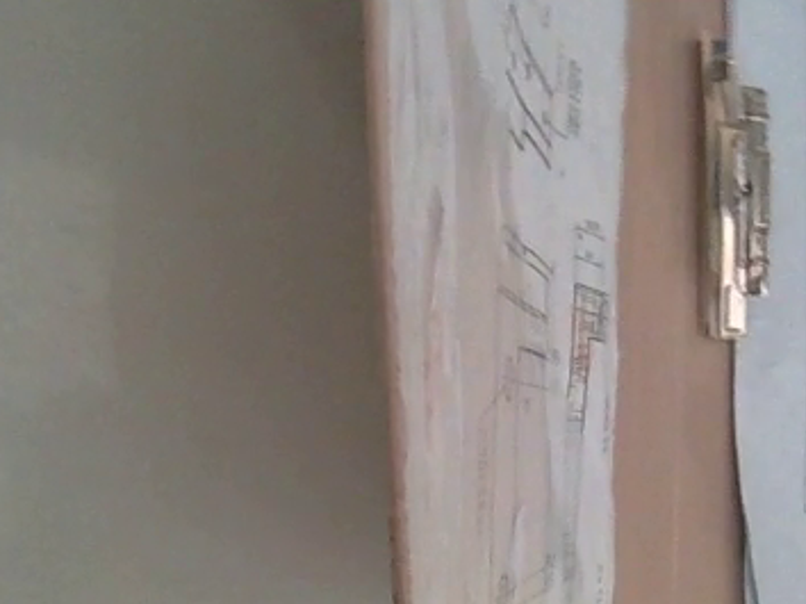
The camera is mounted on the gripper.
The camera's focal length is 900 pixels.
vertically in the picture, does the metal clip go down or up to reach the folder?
down
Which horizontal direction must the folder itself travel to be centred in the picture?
left
